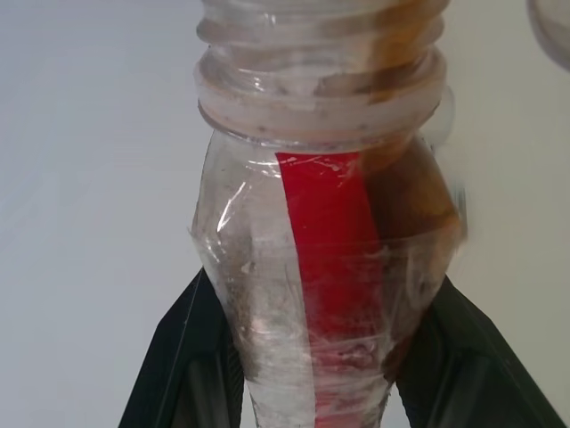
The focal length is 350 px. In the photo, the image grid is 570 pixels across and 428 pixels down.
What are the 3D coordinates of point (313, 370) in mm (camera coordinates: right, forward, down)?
(5, 68, 30)

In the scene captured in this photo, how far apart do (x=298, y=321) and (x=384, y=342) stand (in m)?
0.017

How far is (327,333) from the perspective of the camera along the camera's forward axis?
0.207ft

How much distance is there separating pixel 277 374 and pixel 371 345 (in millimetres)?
20

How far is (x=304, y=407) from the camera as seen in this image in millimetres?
74

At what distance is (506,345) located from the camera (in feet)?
0.212

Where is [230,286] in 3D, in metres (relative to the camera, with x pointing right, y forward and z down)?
(-0.010, 0.065, 0.013)

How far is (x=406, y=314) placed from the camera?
6.5 cm

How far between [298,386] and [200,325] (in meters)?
0.024

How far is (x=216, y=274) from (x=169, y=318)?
0.042 ft

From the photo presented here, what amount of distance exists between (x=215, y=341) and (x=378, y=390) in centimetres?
3.8

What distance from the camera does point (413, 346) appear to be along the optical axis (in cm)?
6.9

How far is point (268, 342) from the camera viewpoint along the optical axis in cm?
6.7

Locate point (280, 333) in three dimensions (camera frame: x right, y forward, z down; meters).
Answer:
(-0.001, 0.066, 0.022)

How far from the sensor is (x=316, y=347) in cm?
6.5

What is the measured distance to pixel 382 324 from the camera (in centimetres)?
6.4

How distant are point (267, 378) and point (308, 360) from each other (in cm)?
1.1

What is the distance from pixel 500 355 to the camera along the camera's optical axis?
2.44 inches
